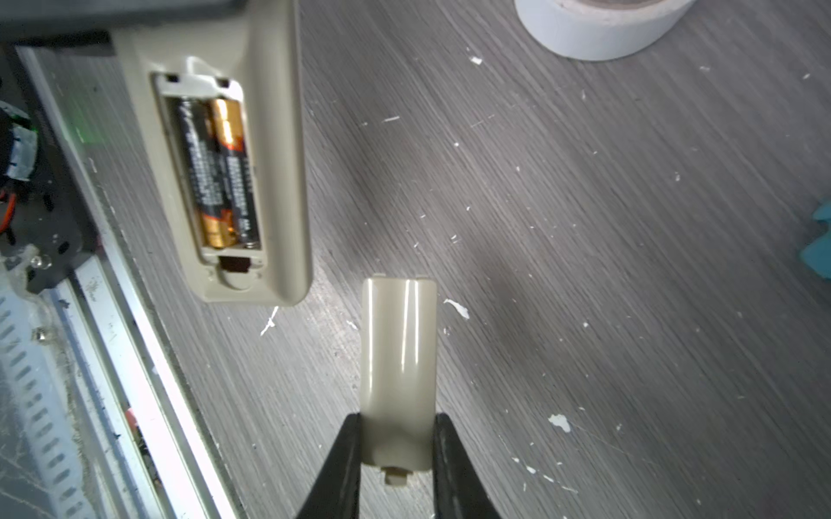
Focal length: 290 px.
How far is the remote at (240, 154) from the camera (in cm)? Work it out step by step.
Real span ~ 4.6 cm
Edges: (148, 159), (303, 151)
Span in pixels = sqrt((303 - 148)**2 + (159 - 151)**2) = 155 px
Distance = focal length * real span / span in pixels = 290 * 4.6 / 155 = 8.6 cm
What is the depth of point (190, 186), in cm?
9.5
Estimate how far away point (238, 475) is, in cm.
18.5
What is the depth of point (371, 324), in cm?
8.9
